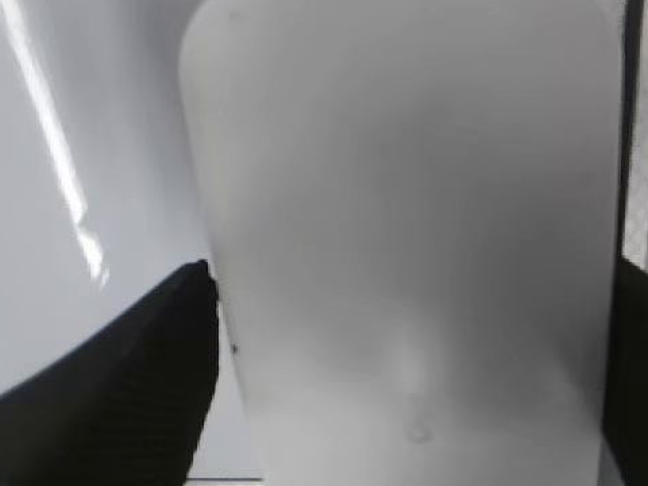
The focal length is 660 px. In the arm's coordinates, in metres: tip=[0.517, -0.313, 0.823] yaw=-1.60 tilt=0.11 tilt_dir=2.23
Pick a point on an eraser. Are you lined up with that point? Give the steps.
Eraser: pixel (402, 213)
Going straight down, the gripper lands at: (399, 302)
Offset right in the image ~ 0.001 m
Offset up in the image ~ 0.027 m
Image right, in the arm's axes = (cos(yaw), sin(yaw)) = (cos(-1.60), sin(-1.60)) = (-0.029, -1.000)
Image up, in the arm's axes = (-sin(yaw), cos(yaw)) = (1.000, -0.029)
Move = offset right * image right + offset up * image up = 0.001 * (-0.029, -1.000) + 0.027 * (1.000, -0.029) = (0.027, -0.002) m
Goal = tip + move = (0.517, -0.313) + (0.027, -0.002) = (0.544, -0.315) m
Length of the move = sqrt(0.027**2 + (-0.002)**2) = 0.027 m
Lined up (within 0.02 m)? 0.027 >= 0.02, so no
